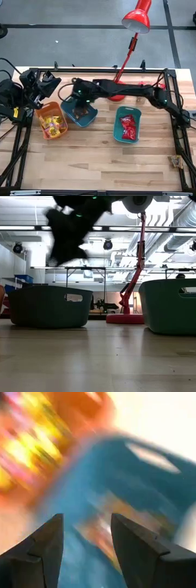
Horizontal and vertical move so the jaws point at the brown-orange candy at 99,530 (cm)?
right: 2.7, down: 8.0
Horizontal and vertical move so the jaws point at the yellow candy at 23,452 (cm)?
left: 9.3, up: 1.1
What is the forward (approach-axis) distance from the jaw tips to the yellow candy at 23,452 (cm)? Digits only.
21.0
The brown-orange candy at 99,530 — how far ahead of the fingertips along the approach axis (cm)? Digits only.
11.2
